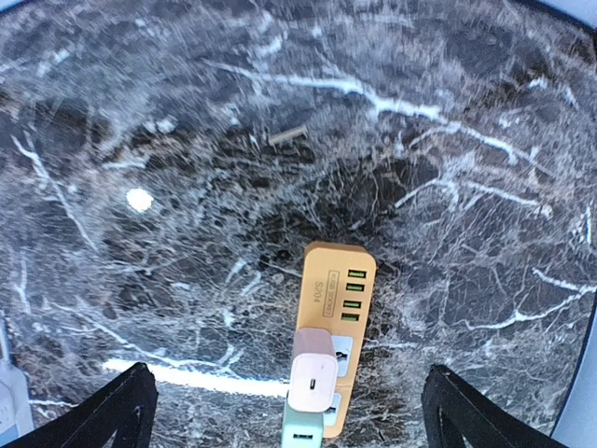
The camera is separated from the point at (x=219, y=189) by 24.1 cm.
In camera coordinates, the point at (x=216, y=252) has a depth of 24.5 cm.
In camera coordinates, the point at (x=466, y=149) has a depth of 23.3 cm.
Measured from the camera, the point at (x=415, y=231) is 23.9 cm away.
